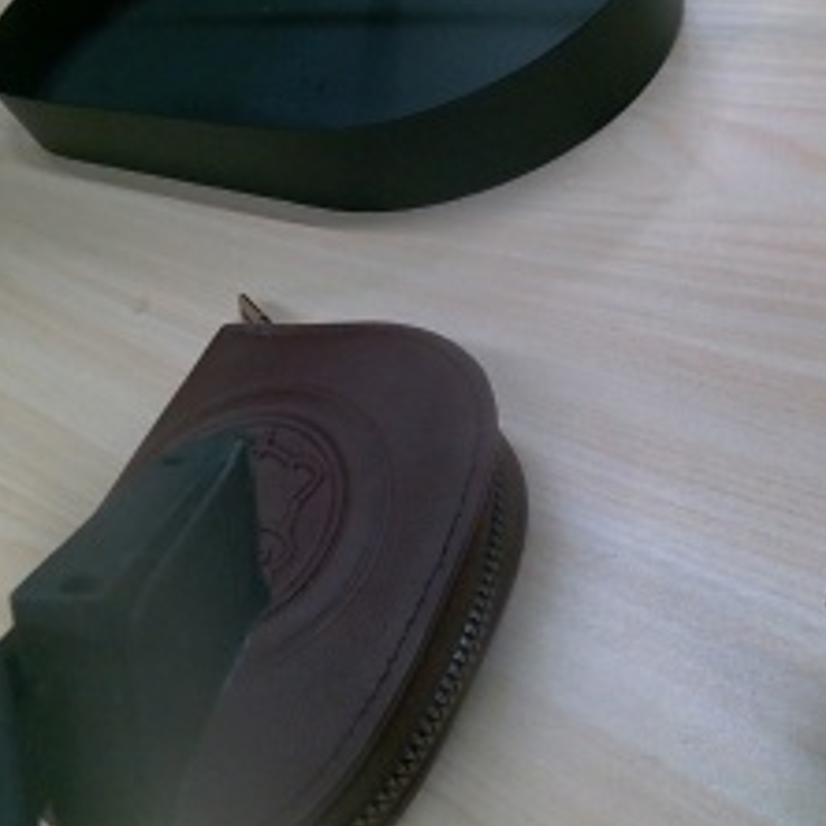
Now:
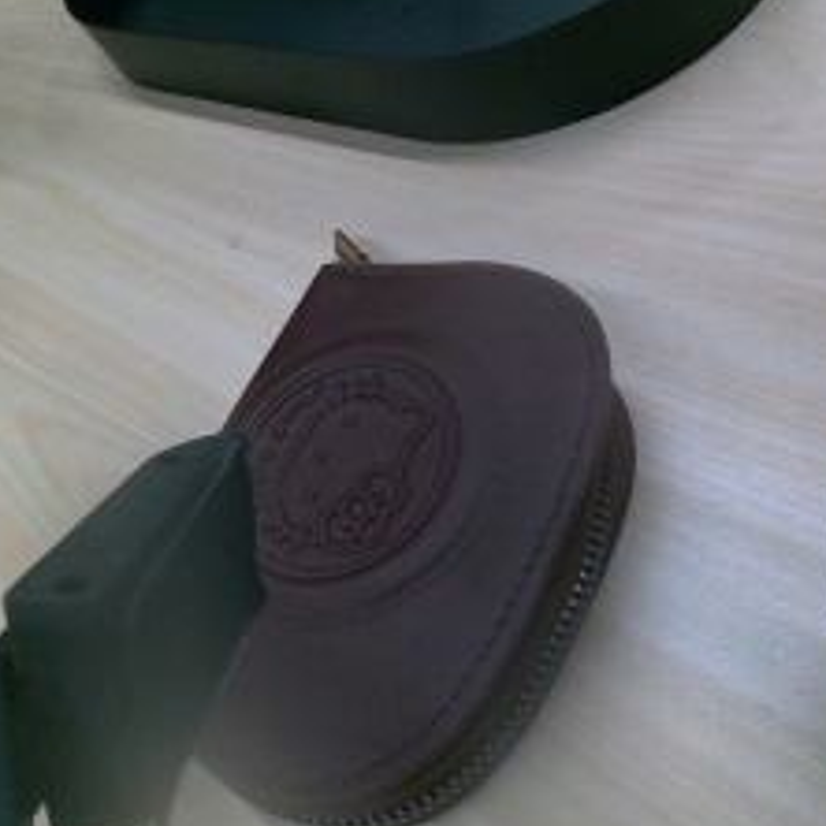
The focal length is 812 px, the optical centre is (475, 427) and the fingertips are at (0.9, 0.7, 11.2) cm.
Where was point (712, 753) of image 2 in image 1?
[600, 808]
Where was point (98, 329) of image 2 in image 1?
out of view
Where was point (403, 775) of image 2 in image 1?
out of view
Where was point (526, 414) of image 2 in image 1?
[414, 468]
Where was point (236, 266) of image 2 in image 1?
[140, 329]
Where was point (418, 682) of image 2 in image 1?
[297, 742]
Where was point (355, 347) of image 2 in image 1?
[249, 405]
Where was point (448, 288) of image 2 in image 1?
[344, 346]
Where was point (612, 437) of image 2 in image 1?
[499, 489]
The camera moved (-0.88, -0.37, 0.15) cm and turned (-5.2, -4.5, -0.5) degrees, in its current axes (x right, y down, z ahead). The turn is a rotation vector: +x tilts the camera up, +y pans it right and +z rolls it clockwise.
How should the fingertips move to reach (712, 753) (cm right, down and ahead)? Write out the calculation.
Match in image 1: (600, 808)
Lens distortion: small
With the camera's turn undone = (600, 808) rotated by (5.2, 4.5, 0.5) degrees = (657, 728)
Parallax in x = 657 − 712 = -55 px
Pixels from centre = 657 − 475 = 182 px
Depth = (focal length × move right − pixels from centre × move ahead) ÷ parallax = (812 × (-0.88) − 182 × 0.15) ÷ (-55) = (-714.56 − 27.3) ÷ (-55) = -741.86 ÷ (-55) = 13.5 cm
Right of the camera = (x − centre x) × depth ÷ focal length = (712 − 475) × 13.5 ÷ 812 = 3.9 cm
Down from the camera = (y − centre y) × depth ÷ focal length = (753 − 427) × 13.5 ÷ 812 = 5.4 cm
From the fingertips = (right, down, depth) − fingertips = (3.9, 5.4, 13.5) − (0.9, 0.7, 11.2) = (3.0, 4.7, 2.3) cm
Would closing now pinch that exact spot? no
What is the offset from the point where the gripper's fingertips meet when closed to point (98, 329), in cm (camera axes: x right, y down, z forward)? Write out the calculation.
Match in image 1: out of view, so can't triangulate
Depth by eye ≈ 25.2 cm
Right of the camera = (x − centre x) × depth ÷ focal length = (98 − 475) × 25.2 ÷ 812 = -11.7 cm
Down from the camera = (y − centre y) × depth ÷ focal length = (329 − 427) × 25.2 ÷ 812 = -3.0 cm
From the fingertips = (right, down, depth) − fingertips = (-11.7, -3.0, 25.2) − (0.9, 0.7, 11.2) = (-12.6, -3.7, 14.0) cm
Would closing now pinch that exact spot? no
